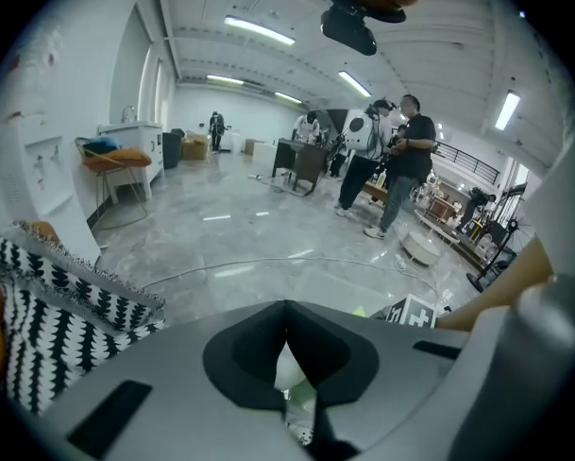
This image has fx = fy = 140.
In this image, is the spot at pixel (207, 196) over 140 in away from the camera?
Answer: no
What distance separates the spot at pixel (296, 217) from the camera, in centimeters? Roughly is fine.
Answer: Roughly 151 cm from the viewpoint.
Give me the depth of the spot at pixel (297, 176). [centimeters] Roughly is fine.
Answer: Roughly 230 cm from the viewpoint.
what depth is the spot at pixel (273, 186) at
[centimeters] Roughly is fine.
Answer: Its depth is about 232 cm.
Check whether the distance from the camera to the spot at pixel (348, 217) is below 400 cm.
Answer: yes
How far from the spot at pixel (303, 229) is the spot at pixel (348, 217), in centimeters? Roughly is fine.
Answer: approx 88 cm
